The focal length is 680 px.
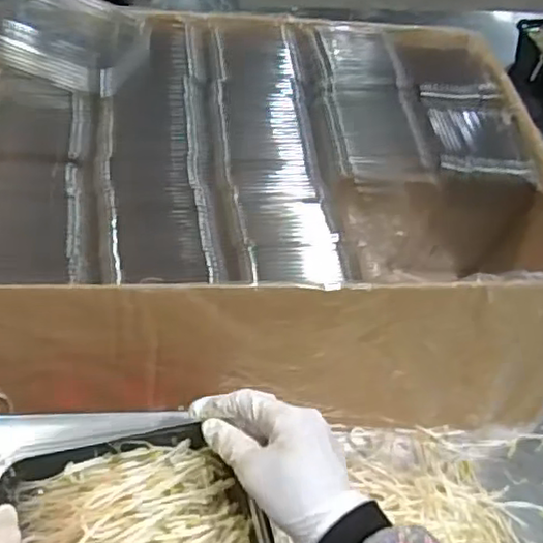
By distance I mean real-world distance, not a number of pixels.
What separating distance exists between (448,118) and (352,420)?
35.6cm

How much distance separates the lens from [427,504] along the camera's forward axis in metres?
0.652

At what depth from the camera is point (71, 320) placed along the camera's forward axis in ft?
1.865

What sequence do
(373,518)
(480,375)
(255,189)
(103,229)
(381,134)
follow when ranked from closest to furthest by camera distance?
(373,518), (103,229), (480,375), (381,134), (255,189)

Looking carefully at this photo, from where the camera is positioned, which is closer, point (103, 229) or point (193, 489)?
point (193, 489)

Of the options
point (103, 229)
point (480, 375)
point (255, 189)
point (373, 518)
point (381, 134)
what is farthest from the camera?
point (255, 189)

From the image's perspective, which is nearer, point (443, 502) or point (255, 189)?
point (443, 502)

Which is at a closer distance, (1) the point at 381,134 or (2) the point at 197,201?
(2) the point at 197,201

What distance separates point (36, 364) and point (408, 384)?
1.188 ft

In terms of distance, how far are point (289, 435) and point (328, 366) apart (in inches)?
7.78

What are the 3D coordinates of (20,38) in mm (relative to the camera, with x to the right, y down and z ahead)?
(-278, -257, 724)

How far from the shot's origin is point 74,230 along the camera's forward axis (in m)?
0.609

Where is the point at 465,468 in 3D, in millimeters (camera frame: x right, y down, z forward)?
(198, 201, 718)

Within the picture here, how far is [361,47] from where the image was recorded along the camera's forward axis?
844mm

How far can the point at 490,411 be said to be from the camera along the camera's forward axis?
727mm

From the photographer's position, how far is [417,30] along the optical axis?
2.800 feet

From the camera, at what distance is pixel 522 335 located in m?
0.654

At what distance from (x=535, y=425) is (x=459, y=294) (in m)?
0.225

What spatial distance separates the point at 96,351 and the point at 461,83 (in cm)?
52.8

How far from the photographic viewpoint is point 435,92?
0.803 metres

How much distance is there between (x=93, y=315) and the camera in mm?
569

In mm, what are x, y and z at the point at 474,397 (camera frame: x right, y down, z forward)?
(205, 128, 708)

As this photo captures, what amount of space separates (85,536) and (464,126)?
578mm
